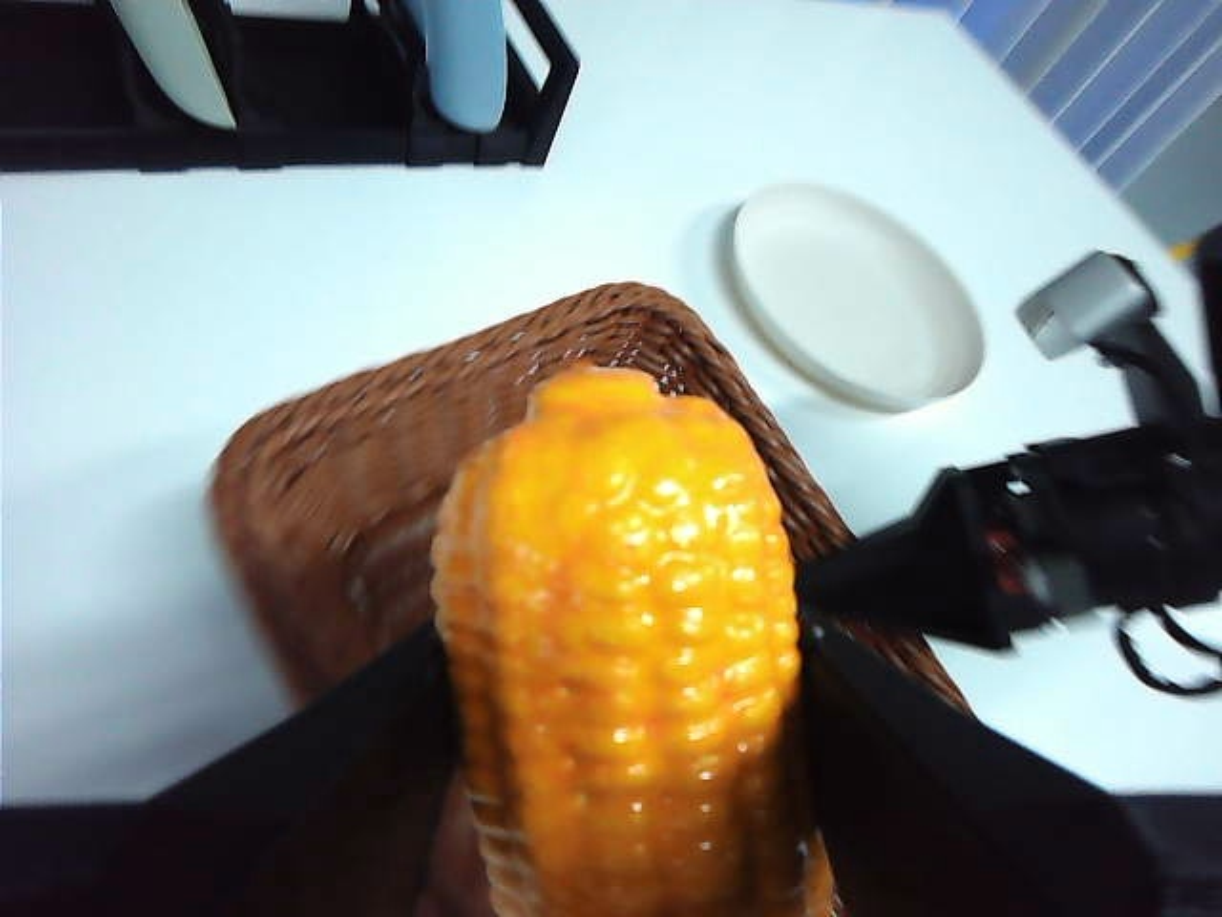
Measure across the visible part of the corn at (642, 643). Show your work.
True size ≈ 4.5 cm
Opposite edges: (447, 655), (797, 635)
Apparent size = √((797 − 447)² + (655 − 635)²) = 351 px
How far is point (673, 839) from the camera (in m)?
0.101
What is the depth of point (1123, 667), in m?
0.533
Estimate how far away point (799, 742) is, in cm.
11.2
